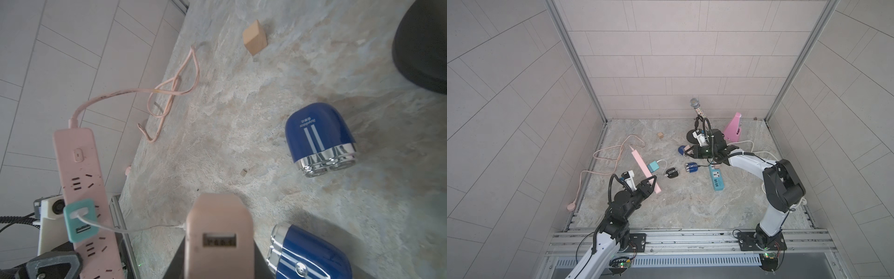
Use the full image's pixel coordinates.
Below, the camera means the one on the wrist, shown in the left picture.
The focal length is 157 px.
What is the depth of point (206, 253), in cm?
6.3
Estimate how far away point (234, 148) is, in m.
0.269
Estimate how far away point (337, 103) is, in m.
0.180
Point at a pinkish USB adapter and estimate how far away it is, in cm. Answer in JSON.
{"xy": [219, 231], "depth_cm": 6.5}
